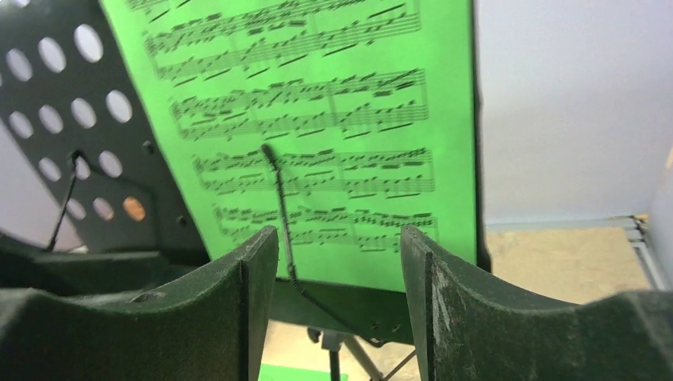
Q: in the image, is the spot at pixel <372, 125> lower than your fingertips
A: no
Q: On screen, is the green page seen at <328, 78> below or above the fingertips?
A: above
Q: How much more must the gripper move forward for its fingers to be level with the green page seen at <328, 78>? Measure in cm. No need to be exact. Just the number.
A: 8
